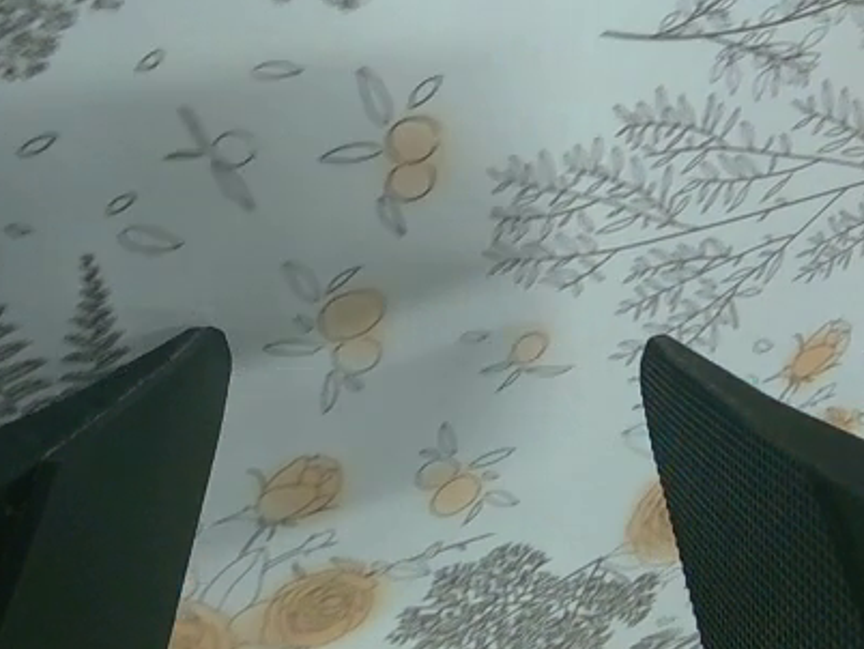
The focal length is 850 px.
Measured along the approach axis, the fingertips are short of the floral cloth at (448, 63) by 1.4 inches.
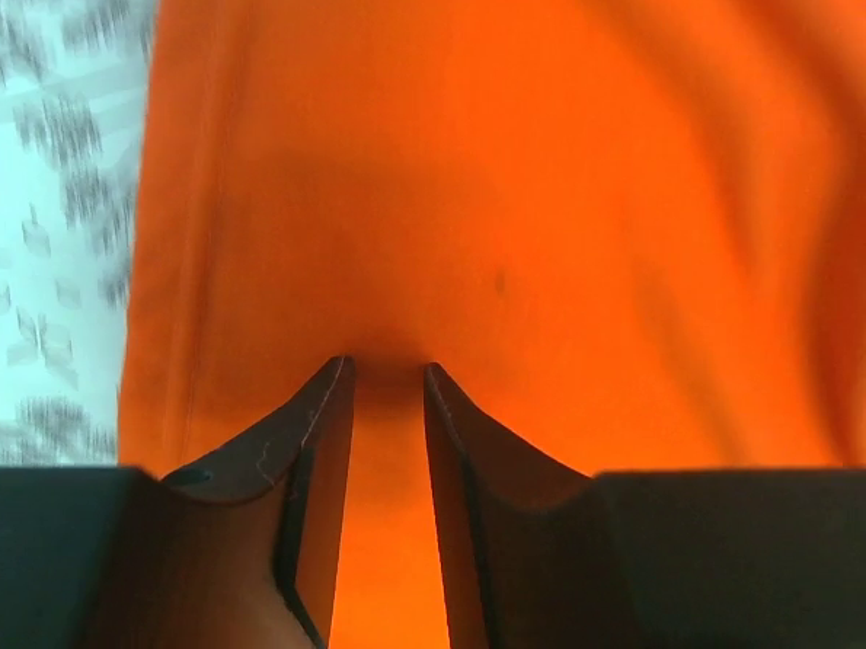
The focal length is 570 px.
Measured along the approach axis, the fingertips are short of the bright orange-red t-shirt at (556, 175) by 1.1 inches.
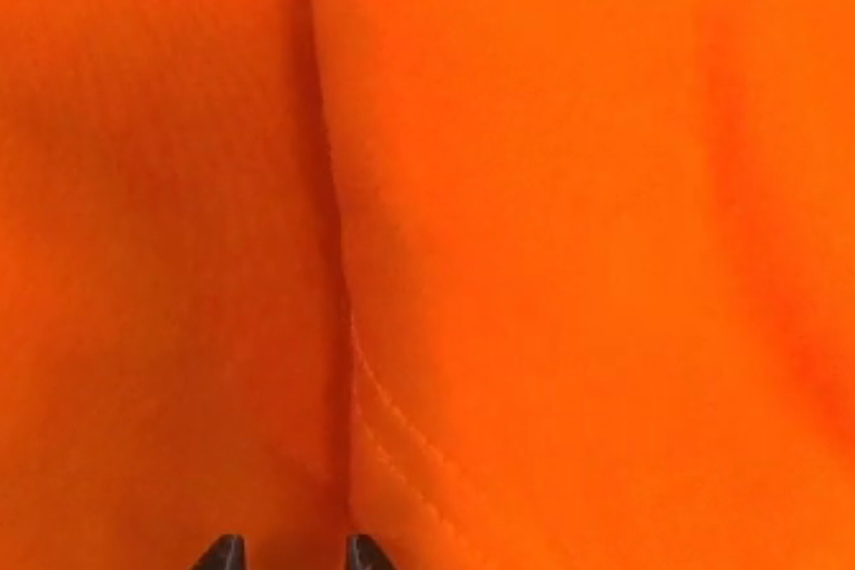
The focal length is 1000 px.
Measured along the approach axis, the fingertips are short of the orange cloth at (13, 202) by 1.2 inches.
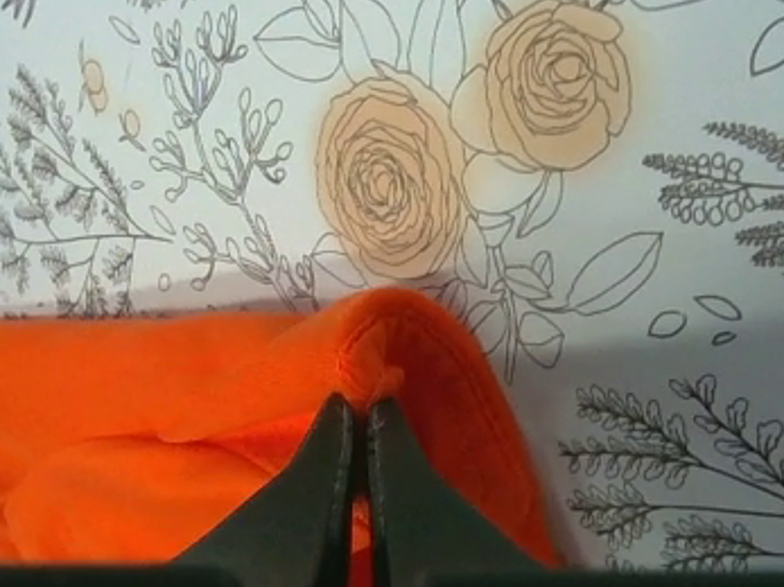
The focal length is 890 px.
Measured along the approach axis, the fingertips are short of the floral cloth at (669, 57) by 0.9 inches.
